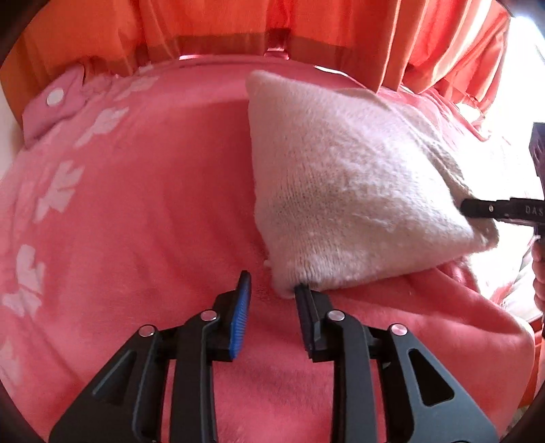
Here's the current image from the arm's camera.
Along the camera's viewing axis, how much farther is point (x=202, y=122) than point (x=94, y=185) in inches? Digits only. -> 2.3
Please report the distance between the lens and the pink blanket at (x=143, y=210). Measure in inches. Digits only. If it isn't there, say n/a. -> 6.4
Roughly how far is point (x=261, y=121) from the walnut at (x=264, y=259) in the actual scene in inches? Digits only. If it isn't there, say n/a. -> n/a
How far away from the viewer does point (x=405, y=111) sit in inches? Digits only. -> 8.7
